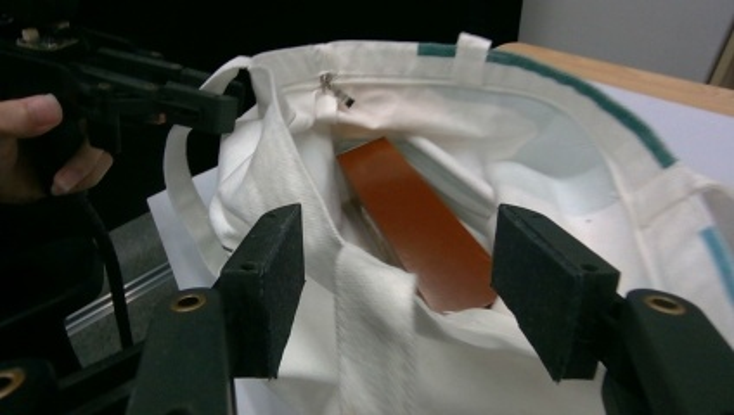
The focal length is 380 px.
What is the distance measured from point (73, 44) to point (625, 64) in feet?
5.20

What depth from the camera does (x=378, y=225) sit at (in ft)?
0.84

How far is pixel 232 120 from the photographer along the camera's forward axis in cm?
23.4

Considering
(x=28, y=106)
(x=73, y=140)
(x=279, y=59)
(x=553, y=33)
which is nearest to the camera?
(x=28, y=106)

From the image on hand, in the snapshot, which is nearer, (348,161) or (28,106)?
(28,106)

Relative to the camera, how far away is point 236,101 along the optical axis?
0.756 ft

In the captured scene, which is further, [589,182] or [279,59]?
[279,59]

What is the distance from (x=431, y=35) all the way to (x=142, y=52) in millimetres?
1164

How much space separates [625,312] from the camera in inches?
2.59

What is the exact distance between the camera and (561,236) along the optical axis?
0.08 meters

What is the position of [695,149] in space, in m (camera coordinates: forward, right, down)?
(0.333, 0.293, -0.051)

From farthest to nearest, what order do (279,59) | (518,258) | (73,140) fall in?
(279,59), (73,140), (518,258)

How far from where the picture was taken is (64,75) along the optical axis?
193mm

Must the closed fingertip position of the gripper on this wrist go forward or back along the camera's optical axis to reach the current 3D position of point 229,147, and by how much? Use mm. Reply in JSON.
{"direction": "forward", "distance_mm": 140}

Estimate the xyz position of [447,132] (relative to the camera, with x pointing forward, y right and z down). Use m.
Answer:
(0.320, 0.069, -0.064)

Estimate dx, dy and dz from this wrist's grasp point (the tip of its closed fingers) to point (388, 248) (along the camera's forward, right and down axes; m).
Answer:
(0.139, 0.006, 0.021)

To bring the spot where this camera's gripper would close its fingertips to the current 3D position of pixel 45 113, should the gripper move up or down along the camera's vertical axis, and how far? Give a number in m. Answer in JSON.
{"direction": "up", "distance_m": 0.055}

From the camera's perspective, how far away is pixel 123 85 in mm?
204

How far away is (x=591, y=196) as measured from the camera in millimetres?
252

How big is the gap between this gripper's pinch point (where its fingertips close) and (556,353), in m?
0.05

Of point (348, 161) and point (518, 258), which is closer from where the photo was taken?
point (518, 258)

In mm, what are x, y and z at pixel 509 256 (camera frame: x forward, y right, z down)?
(95, 36, 13)

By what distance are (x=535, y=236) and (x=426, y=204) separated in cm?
17.6

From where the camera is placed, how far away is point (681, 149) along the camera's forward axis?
0.34 m

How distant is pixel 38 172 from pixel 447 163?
29.1 cm

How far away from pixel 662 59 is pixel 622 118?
1.33 meters

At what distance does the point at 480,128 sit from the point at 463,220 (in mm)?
77
